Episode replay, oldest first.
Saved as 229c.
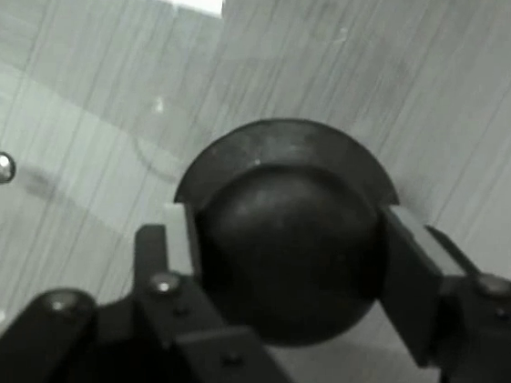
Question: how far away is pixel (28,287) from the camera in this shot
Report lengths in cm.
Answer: 22.8 cm

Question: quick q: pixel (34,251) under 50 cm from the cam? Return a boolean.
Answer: true

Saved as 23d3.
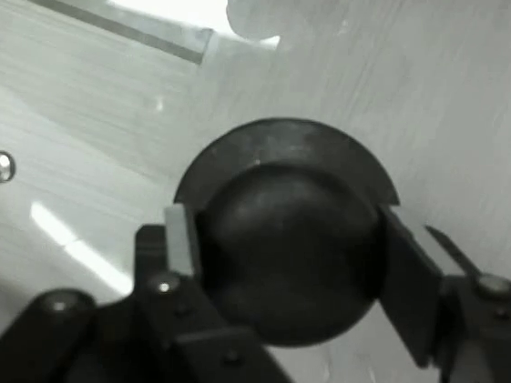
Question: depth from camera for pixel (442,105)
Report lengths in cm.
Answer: 34.9 cm

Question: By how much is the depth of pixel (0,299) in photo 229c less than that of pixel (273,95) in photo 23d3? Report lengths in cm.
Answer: 11.5 cm

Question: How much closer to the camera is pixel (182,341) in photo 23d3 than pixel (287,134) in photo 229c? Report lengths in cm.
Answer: 7.1 cm

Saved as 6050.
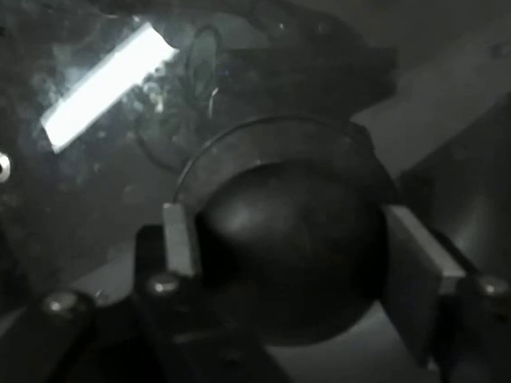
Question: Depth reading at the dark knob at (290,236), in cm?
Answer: 16.2 cm

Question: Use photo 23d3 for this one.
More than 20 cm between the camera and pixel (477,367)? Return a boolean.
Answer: false

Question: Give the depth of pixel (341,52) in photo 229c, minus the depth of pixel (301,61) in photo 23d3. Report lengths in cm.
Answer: -13.2 cm

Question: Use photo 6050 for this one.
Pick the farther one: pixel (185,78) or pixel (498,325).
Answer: pixel (185,78)

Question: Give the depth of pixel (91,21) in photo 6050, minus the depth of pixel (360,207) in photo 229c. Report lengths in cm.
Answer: 5.1 cm

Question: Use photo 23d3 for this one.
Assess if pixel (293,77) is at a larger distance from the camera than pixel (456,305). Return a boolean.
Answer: true

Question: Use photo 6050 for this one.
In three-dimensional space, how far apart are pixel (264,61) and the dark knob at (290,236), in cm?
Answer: 7.7 cm

